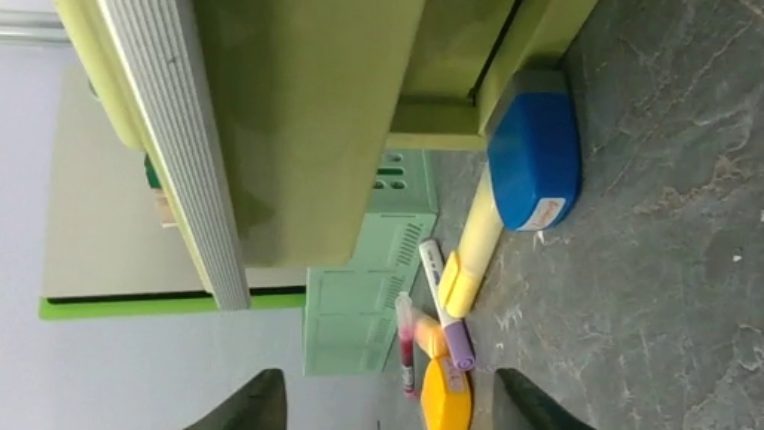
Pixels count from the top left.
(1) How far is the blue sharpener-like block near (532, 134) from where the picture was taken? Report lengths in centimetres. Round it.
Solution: I'd estimate 23 centimetres.
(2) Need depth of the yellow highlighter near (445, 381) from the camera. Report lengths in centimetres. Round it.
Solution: Depth: 37 centimetres.
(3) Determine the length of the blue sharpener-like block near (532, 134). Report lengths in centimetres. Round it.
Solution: That's around 6 centimetres.
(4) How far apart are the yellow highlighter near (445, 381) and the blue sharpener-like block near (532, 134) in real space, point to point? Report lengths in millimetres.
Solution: Looks like 177 millimetres.
